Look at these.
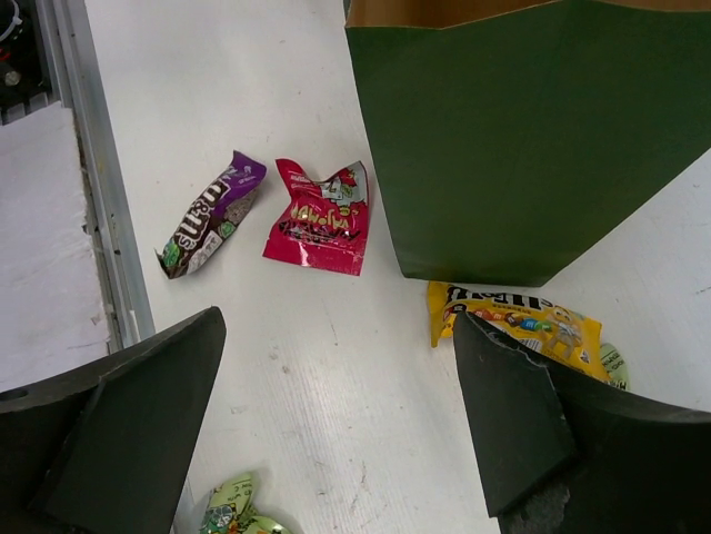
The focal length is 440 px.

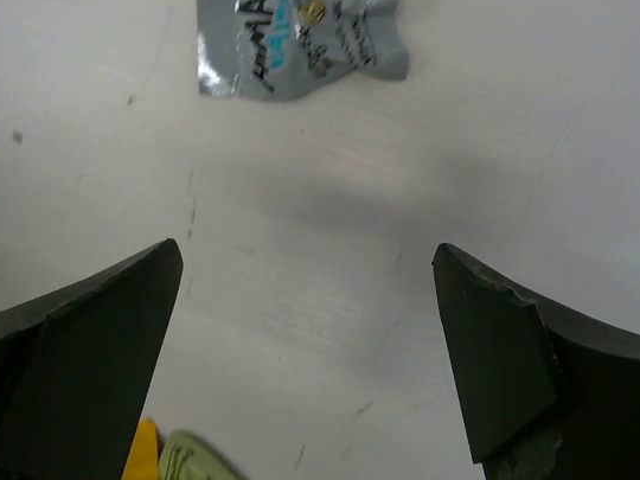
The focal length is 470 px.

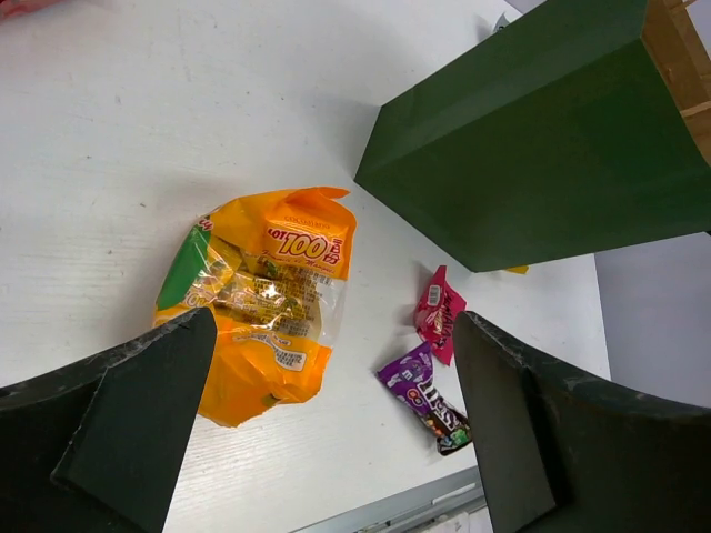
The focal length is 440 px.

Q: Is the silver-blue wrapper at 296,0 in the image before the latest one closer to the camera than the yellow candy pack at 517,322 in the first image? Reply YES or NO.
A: YES
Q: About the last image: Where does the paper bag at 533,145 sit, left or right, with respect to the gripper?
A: right
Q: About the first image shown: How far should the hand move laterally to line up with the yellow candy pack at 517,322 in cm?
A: 11.7 cm to the right
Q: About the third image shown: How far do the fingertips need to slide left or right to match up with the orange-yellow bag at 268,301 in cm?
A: 4.7 cm to the left
